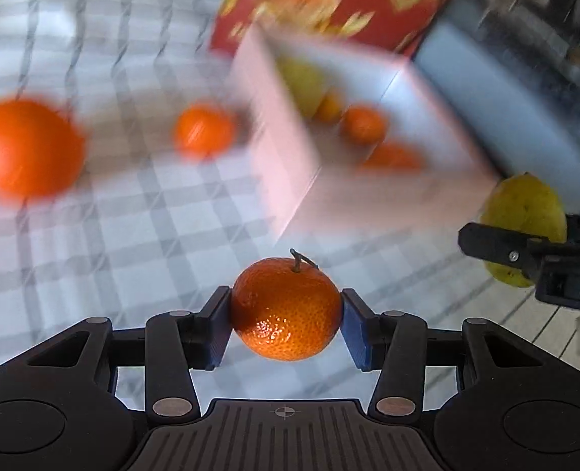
sensor-to-spot at (x=141, y=245) distance ... 23 centimetres
distance camera to the spot at (x=366, y=289) ... 27 centimetres
the spot at (x=181, y=138) vs the spot at (x=13, y=126) farther ... the spot at (x=181, y=138)
the spot at (x=13, y=126)–the spot at (x=141, y=245) distance ... 11 centimetres
the spot at (x=355, y=75) distance from viewpoint ... 40 centimetres
the spot at (x=118, y=6) z-depth ... 28 centimetres
the spot at (x=281, y=41) depth value ... 33 centimetres
distance the spot at (x=355, y=75) to the spot at (x=118, y=6) ... 26 centimetres
